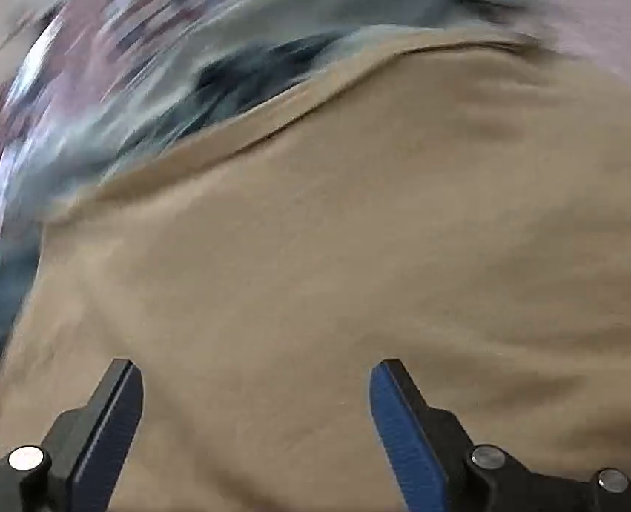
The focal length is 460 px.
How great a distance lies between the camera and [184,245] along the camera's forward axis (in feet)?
1.120

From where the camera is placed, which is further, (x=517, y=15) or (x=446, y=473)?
(x=517, y=15)

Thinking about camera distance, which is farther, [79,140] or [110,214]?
[79,140]

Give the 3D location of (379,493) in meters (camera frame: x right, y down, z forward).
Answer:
(0.029, 0.098, 0.170)

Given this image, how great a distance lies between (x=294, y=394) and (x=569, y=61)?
0.313 m

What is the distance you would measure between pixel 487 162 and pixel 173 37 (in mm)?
594

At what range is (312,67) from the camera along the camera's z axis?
45.1 cm

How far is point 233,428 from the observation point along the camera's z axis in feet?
0.738

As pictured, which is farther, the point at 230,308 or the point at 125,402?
the point at 230,308

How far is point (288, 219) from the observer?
323 mm

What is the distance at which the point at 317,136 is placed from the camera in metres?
0.341

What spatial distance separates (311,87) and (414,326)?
215mm

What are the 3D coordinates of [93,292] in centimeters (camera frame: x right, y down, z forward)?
(-19.1, 3.2, 36.1)

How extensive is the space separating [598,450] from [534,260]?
0.098 metres

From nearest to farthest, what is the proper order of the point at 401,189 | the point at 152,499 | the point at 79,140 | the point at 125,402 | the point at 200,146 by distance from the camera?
the point at 125,402 < the point at 152,499 < the point at 401,189 < the point at 200,146 < the point at 79,140

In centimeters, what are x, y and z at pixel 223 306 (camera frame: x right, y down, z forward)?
(-6.0, 3.4, 29.7)

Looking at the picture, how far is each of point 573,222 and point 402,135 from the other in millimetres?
139

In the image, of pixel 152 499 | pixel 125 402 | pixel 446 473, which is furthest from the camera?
pixel 152 499

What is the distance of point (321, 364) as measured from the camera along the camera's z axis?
23.4 cm

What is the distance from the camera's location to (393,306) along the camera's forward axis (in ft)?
0.786

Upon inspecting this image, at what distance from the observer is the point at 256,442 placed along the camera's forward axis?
0.700 ft

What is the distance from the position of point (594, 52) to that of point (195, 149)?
364mm

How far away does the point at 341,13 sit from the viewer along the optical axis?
0.512m
